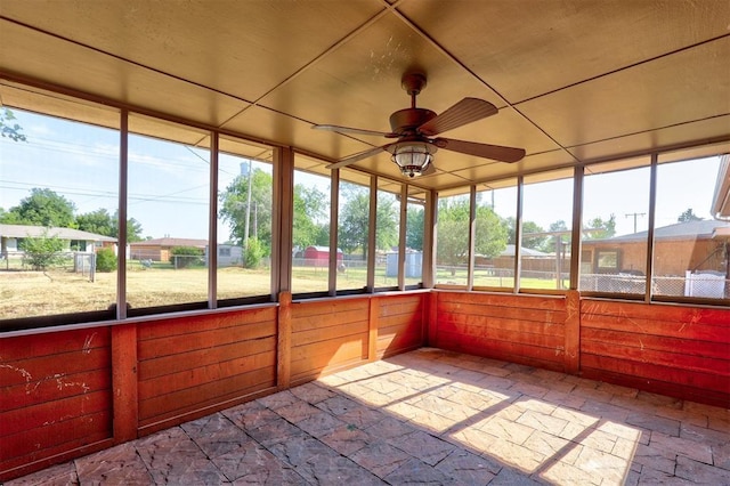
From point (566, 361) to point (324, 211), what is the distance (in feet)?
10.4

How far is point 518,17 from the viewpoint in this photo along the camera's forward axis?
4.83 ft

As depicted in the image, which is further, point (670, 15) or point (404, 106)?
point (404, 106)

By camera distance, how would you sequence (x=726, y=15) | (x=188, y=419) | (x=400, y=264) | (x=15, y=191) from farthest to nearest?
(x=400, y=264), (x=188, y=419), (x=15, y=191), (x=726, y=15)

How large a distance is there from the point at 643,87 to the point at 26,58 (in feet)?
11.5

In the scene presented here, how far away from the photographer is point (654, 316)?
10.9 ft

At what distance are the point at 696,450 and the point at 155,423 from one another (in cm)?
378

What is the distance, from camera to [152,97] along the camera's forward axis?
2326mm

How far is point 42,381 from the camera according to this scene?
6.84 feet

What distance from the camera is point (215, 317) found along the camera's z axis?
2818 mm

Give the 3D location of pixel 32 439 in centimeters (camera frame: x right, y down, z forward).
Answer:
(-200, 118, 205)

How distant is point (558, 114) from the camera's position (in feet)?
8.19

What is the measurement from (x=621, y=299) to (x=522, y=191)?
1600 millimetres

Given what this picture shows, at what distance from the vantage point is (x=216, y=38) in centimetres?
165

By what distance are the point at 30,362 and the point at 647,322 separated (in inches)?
195

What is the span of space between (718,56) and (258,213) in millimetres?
3268

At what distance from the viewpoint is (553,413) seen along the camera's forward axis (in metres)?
2.86

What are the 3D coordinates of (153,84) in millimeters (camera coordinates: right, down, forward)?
(-1330, -993, 2141)

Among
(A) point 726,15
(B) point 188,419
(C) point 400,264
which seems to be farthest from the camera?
(C) point 400,264

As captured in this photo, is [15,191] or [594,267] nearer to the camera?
[15,191]

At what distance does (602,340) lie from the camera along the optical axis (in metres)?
3.58

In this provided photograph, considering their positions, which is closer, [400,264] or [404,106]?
[404,106]

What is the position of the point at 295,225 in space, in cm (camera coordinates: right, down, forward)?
(-70, -18, 345)
